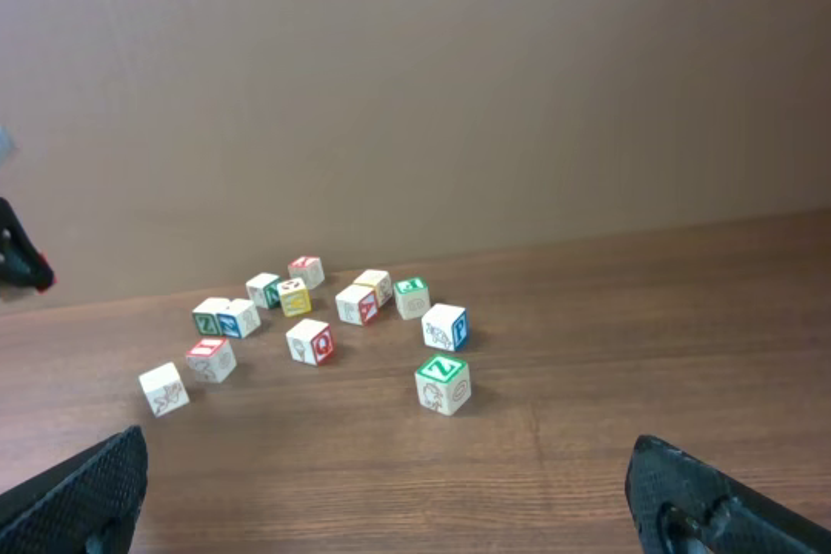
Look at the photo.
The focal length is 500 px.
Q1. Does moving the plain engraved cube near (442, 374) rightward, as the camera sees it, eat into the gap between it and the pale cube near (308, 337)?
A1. no

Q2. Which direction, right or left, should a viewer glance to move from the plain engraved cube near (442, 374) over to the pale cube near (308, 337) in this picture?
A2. left

